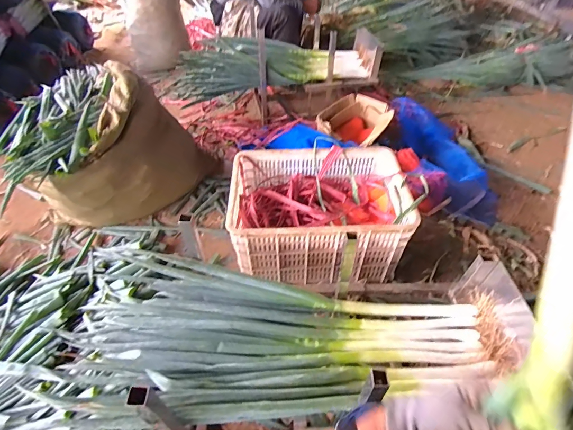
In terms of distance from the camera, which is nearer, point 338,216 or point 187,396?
point 187,396

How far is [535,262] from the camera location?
114.3cm

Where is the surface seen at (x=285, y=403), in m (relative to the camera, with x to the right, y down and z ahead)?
(-0.001, 0.347, 0.608)

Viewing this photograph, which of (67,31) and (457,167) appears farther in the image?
(67,31)

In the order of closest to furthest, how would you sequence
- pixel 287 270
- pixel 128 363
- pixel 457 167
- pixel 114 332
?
pixel 128 363 → pixel 114 332 → pixel 287 270 → pixel 457 167

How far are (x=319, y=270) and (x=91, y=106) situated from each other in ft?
2.92

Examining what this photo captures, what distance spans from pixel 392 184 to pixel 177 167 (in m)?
0.80

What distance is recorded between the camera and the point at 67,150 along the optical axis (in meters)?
0.95

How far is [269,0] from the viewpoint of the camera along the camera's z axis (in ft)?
5.85

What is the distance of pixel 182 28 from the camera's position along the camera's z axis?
2079 mm

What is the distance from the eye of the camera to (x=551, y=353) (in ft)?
0.85

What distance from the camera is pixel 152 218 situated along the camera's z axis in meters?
1.29

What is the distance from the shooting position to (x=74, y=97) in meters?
1.10

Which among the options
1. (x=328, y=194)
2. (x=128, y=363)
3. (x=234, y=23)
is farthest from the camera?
(x=234, y=23)

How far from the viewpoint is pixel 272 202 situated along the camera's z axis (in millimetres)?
1095

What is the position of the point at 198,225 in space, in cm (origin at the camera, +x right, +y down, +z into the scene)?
(-34.1, 4.0, 128.0)

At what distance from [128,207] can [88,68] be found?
0.54 m

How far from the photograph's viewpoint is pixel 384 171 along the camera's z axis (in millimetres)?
1116

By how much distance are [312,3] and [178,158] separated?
1366mm

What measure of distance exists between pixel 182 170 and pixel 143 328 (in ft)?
2.37

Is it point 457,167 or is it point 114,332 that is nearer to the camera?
point 114,332

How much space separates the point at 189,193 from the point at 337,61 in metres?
1.06

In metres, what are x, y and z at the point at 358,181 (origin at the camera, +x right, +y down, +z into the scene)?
(0.250, -0.116, 1.140)
